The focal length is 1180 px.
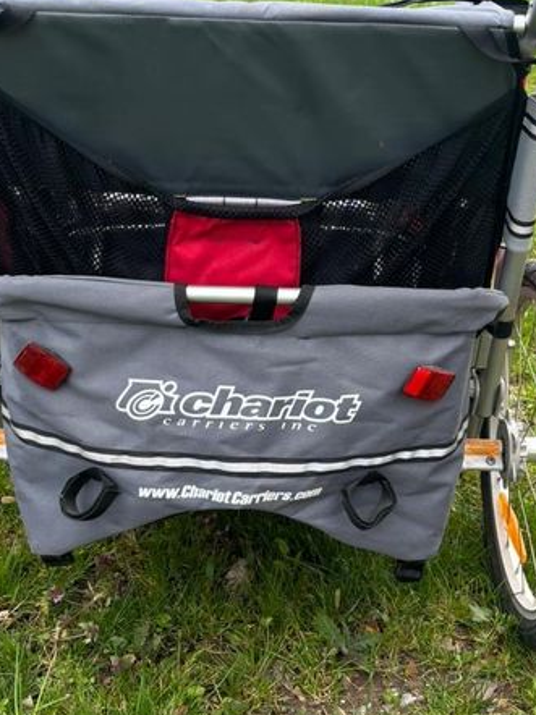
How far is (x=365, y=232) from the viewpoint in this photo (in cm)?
198

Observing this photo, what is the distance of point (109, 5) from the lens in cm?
176

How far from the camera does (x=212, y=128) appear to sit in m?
1.85

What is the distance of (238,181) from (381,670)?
102cm

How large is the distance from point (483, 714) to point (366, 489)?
505mm

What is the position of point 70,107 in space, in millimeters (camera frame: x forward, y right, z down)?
(1851, -315, -398)

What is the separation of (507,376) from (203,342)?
718 mm

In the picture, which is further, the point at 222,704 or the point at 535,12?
the point at 222,704

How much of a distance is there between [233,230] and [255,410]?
30 cm

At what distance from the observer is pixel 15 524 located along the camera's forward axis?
269 cm

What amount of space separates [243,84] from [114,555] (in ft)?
3.93

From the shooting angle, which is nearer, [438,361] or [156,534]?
[438,361]

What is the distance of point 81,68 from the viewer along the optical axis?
1812mm

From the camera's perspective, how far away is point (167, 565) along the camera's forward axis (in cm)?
253

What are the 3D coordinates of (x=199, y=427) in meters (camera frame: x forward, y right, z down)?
(1.94, -0.11, 0.11)

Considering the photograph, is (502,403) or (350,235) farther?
(502,403)

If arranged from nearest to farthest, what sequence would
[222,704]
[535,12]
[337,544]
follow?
1. [535,12]
2. [222,704]
3. [337,544]

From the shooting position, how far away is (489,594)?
252 centimetres

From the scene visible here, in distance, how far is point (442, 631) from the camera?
7.92 feet

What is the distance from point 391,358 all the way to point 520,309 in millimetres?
509

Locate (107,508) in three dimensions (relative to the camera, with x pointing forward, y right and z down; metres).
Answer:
(1.99, -0.27, 0.25)

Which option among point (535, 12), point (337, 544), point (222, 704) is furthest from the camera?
point (337, 544)

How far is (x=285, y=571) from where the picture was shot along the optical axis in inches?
98.9
